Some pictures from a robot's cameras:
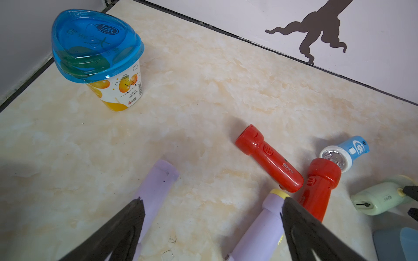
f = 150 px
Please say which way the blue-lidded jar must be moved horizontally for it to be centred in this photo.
right
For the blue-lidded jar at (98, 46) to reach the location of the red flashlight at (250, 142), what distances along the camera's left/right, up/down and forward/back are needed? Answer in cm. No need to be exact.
right 20 centimeters, down 11 centimeters and forward 7 centimeters
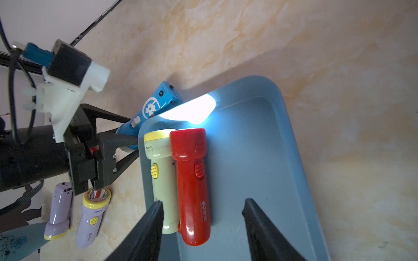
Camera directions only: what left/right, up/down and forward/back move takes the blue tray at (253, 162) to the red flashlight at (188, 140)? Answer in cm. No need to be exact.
left 8 centimeters, up 2 centimeters and back 0 centimeters
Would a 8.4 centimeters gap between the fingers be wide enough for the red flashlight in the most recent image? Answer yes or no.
yes
